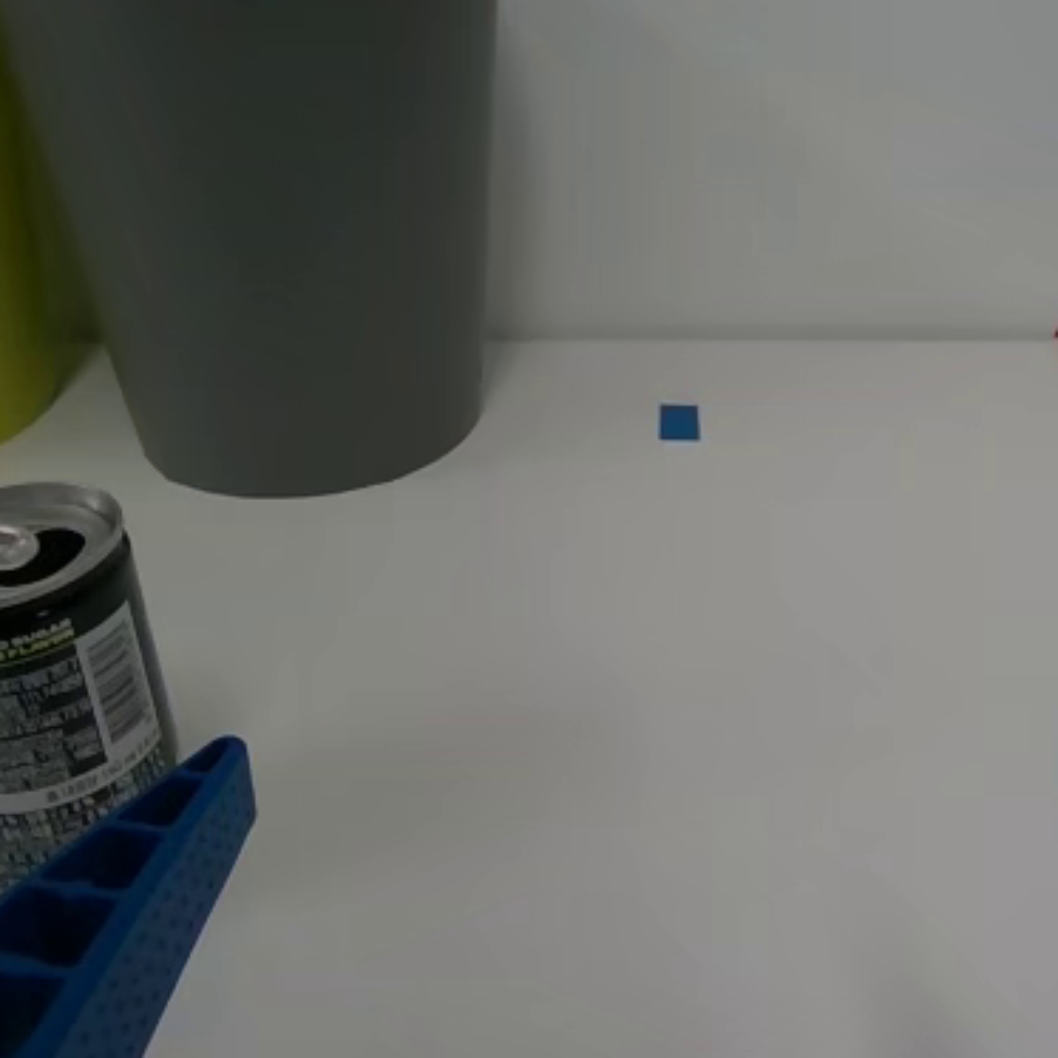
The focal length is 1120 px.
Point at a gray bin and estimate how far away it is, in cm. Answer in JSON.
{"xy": [270, 185], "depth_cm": 40.1}
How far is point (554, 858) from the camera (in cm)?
30.3
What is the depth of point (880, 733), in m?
0.350
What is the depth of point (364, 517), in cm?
46.0
